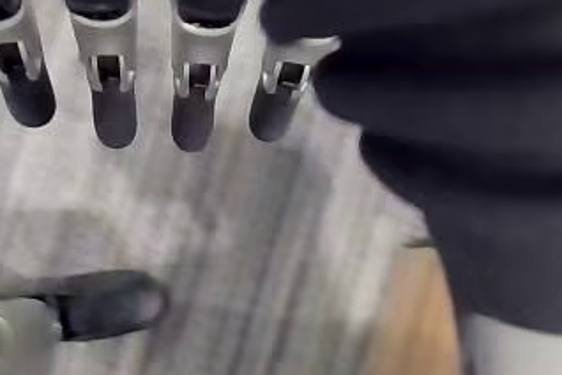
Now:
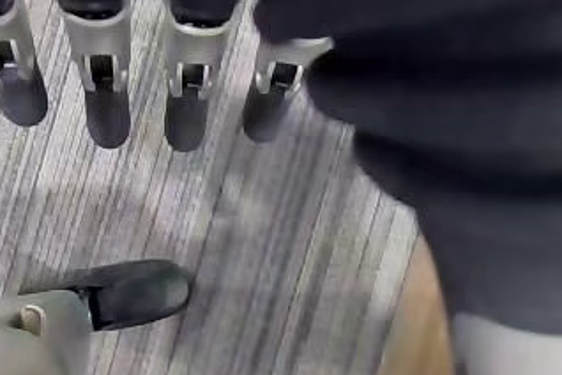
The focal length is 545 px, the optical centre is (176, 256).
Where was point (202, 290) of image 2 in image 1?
[177, 305]
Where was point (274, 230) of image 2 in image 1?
[251, 246]
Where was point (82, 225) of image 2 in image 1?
[54, 232]
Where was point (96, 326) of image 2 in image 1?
[65, 336]
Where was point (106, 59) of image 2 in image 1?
on the gripper
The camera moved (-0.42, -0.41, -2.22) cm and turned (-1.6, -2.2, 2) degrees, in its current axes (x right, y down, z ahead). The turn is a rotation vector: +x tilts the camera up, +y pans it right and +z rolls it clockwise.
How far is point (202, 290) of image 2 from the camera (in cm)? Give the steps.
Match in image 1: (177, 305)
Lens distortion: small
Without the rotation = (177, 305) rotated by (1.6, 2.2, -2) degrees = (199, 289)
Disparity in x = 199 - 202 = -3 px, too small to triangulate
Estimated depth ≈ 59.3 cm
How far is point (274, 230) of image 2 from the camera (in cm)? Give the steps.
Match in image 1: (251, 246)
Lens distortion: small
Without the rotation = (251, 246) rotated by (1.6, 2.2, -2) degrees = (272, 228)
Disparity in x = 272 - 274 = -2 px, too small to triangulate
Estimated depth ≈ 58.5 cm
